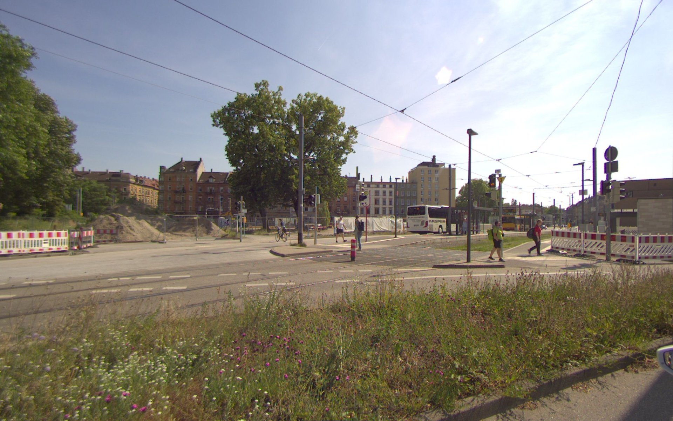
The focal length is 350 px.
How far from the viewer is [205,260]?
12.3m

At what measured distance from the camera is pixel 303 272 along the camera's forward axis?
9807mm

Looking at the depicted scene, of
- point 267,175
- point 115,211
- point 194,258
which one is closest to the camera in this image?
point 194,258

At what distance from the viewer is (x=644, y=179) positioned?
49.3 metres

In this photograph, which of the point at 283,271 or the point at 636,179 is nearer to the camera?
the point at 283,271

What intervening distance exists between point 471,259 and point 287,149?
132 feet

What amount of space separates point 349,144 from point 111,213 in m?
34.0

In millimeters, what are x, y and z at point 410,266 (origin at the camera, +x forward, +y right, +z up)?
(11167, 2324, -1660)

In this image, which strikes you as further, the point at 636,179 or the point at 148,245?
the point at 636,179

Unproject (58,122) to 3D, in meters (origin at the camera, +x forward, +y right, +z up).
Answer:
(33.86, -27.56, 8.53)

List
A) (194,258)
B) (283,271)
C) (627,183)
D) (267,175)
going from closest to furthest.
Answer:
(283,271) → (194,258) → (267,175) → (627,183)

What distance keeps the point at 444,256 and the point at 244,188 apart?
38520 millimetres

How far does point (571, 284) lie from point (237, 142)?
1794 inches

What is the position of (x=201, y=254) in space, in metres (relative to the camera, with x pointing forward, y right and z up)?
(14.72, -5.89, -1.70)

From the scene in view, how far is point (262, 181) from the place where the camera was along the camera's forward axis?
47.5 metres

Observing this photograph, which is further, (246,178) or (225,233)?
(246,178)

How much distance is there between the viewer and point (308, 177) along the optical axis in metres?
48.7

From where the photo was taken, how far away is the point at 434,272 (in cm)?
954

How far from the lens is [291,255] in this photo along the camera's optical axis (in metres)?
14.1

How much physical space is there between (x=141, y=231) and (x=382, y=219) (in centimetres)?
2602

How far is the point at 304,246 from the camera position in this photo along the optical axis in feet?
56.6

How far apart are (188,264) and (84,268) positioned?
9.25ft

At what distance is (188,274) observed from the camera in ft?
30.8
